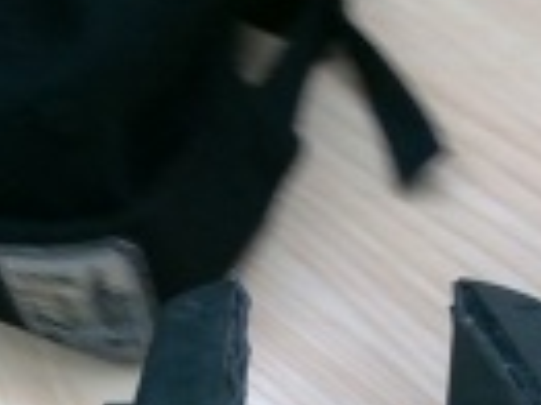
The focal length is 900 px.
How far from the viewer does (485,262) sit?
0.228 m

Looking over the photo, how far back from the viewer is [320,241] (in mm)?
236

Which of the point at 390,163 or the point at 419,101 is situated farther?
the point at 419,101

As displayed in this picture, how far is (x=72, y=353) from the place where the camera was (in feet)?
0.700

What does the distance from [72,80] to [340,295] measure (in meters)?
0.083

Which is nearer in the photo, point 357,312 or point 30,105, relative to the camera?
point 30,105

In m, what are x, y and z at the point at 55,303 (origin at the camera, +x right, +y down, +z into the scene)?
(-0.049, 0.023, 0.203)

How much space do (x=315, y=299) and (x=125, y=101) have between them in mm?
69

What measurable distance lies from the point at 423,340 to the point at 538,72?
11.5 cm

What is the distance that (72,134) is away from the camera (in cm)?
18.6

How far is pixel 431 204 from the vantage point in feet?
0.802

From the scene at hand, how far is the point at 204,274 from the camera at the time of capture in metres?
0.215

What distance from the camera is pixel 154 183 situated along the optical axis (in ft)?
0.644

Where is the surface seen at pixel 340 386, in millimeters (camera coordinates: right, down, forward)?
(16, 42, 202)

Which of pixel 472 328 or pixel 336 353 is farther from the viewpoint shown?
pixel 336 353

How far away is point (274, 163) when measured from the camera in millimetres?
247

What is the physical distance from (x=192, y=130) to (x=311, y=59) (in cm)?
9.2

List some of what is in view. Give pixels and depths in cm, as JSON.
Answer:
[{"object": "cap", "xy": [18, 6], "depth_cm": 20.6}, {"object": "pale label", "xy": [72, 295], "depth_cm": 20.0}]
